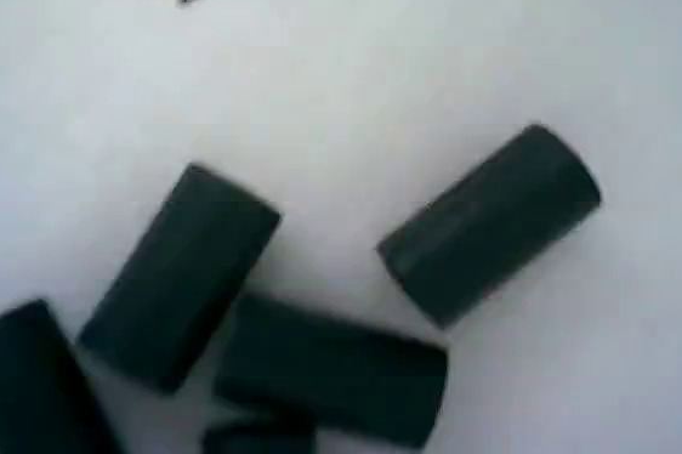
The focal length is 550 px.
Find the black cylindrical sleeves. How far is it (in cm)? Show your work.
Position in the image: (182, 278)
Opposite edges: (134, 250), (227, 310)
Size in pixels = sqrt((227 - 134)^2 + (310 - 250)^2) = 111 px
Real size ≈ 3.8 cm
Depth = focal length * real size / size in pixels = 550 * 3.8 / 111 = 18.8 cm
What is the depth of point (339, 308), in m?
0.224
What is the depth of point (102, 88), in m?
0.214
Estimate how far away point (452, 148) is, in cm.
22.5
